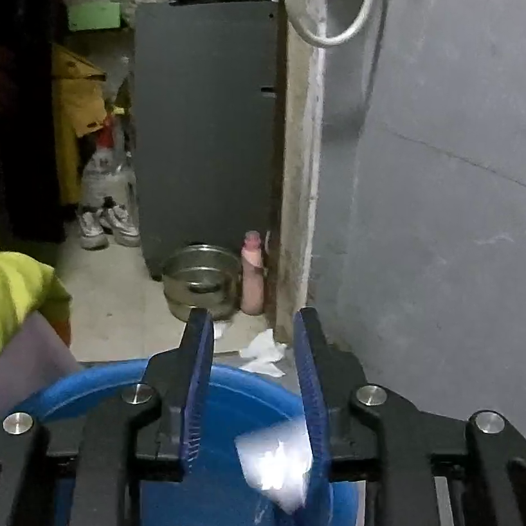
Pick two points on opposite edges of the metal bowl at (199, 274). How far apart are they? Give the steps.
Actual size ≈ 20.9 cm
Opposite edges: (163, 283), (240, 281)
Size in pixels = sqrt((240 - 163)^2 + (283 - 281)^2) = 77 px
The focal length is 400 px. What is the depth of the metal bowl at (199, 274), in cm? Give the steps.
Depth = focal length * actual size / size in pixels = 400 * 20.9 / 77 = 108.6 cm
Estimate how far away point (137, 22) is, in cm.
94.6
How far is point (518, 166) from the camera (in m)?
0.389
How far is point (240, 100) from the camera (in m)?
1.105
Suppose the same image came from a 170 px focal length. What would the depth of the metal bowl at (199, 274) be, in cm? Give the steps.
Depth = focal length * actual size / size in pixels = 170 * 20.9 / 77 = 46.1 cm
